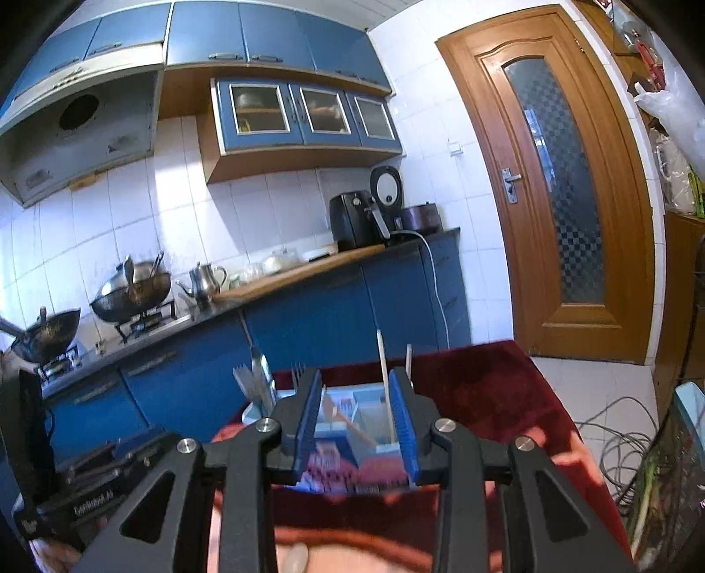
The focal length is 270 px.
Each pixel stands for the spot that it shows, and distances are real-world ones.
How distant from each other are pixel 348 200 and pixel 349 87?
728 millimetres

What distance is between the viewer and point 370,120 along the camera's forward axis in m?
1.272

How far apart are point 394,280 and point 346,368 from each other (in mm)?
590

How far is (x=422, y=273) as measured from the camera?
1221 millimetres

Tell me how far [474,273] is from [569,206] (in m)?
0.692

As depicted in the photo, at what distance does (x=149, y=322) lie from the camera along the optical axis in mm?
692

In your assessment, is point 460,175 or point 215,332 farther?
point 460,175

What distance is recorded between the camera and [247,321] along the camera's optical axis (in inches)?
27.67

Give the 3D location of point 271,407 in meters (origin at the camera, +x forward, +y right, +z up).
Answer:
(0.313, -0.103, -0.127)

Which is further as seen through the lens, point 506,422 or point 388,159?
point 388,159

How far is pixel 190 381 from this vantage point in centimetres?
59.4

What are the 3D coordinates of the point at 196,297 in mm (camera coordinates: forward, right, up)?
(974, -639, 33)

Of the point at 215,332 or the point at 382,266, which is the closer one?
the point at 215,332

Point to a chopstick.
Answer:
(384, 378)

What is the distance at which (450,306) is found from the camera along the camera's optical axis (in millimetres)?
1403

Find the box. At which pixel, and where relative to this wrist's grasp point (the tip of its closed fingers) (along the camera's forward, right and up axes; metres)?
(347, 423), offset (0.102, -0.006, -0.071)

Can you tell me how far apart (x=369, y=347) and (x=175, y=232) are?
0.960 m

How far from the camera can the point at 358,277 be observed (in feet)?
3.175

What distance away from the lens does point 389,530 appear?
0.201m
